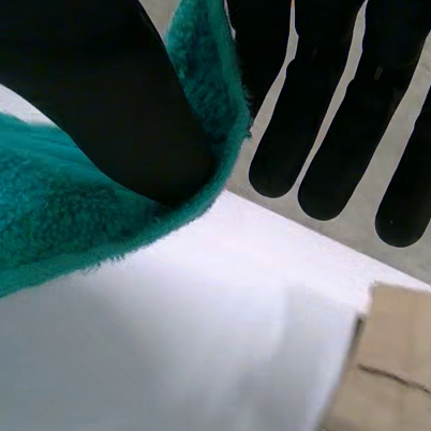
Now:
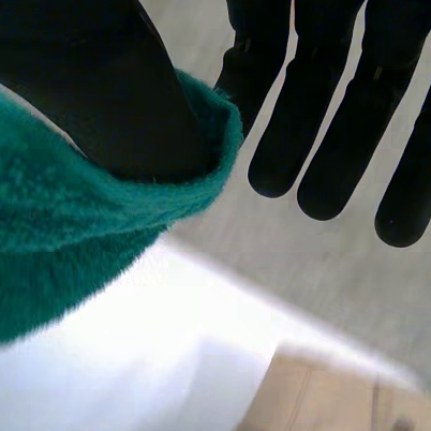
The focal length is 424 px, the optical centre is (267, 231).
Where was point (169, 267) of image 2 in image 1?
[238, 215]
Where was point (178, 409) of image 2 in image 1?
[280, 349]
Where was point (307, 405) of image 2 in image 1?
[420, 336]
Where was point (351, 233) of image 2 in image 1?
hidden
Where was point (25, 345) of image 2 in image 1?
[119, 294]
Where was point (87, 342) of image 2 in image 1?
[177, 289]
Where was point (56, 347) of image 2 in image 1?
[149, 295]
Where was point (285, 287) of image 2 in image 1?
[356, 229]
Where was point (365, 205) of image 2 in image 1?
out of view
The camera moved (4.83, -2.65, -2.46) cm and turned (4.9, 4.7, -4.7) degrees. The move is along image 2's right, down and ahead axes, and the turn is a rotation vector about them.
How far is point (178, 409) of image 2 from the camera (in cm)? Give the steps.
Same point in image 1: (280, 349)
Lens distortion: small
Corrected for the turn = (280, 349) rotated by (-4.9, -4.7, 4.7) degrees = (234, 389)
Disparity in x = 234 − 178 = 56 px
Pixels from centre = 234 − 267 = -33 px
Depth = (focal length × move right − pixels from centre × move ahead) / disparity = (424 × 4.83 − (-33) × (-2.46)) / 56 = (2047.92 − 81.18) / 56 = 1966.74 / 56 = 35.1 cm
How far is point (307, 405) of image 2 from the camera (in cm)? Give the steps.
Same point in image 1: (420, 336)
Lens distortion: small
Corrected for the turn = (420, 336) rotated by (-4.9, -4.7, 4.7) degrees = (375, 383)
Disparity in x = 375 − 307 = 68 px
Pixels from centre = 375 − 267 = 108 px
Depth = (focal length × move right − pixels from centre × move ahead) / disparity = (424 × 4.83 − 108 × (-2.46)) / 68 = (2047.92 − (-265.68)) / 68 = 2313.6 / 68 = 34.0 cm
